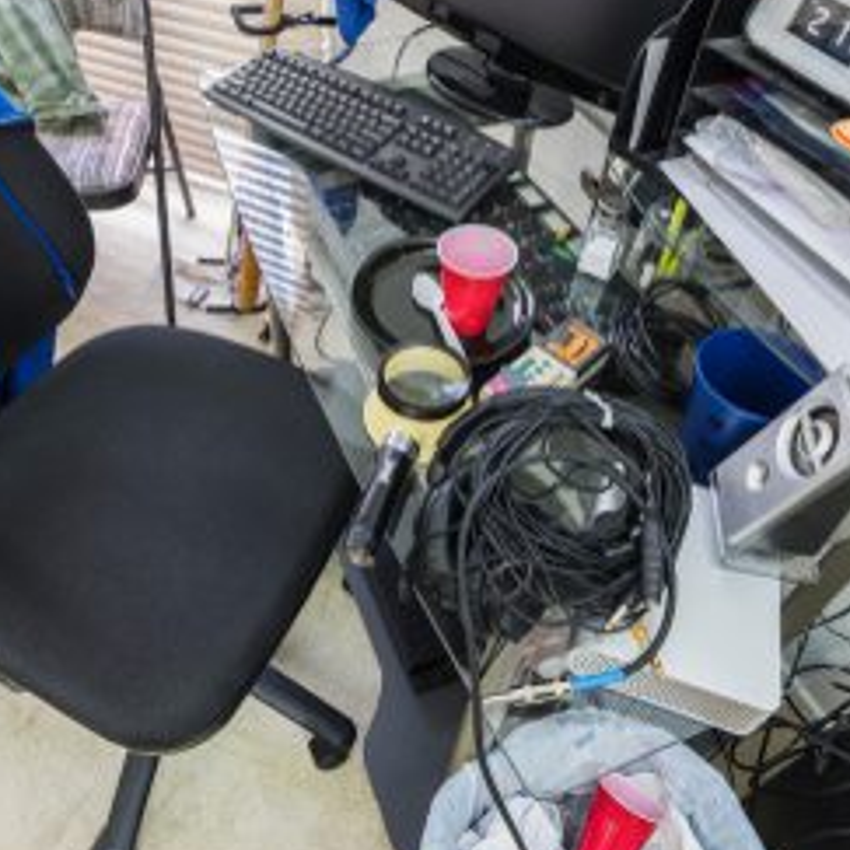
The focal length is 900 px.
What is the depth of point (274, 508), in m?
1.110
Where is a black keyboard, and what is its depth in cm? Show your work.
Location: (369, 131)
Endpoints: (229, 75), (498, 183)
Size in pixels = √((498 - 229)² + (183 - 75)²) = 290 px
Physical size ≈ 40.7 cm
Depth = focal length × physical size / size in pixels = 900 × 40.7 / 290 = 126.3 cm
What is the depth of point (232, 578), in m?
1.043
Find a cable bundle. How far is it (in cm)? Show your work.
Location: (554, 512)
Endpoints: (418, 561), (683, 463)
Size in pixels = √((683 - 418)² + (561 - 463)²) = 283 px
Physical size ≈ 23.5 cm
Depth = focal length × physical size / size in pixels = 900 × 23.5 / 283 = 74.7 cm
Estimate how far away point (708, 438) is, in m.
0.867
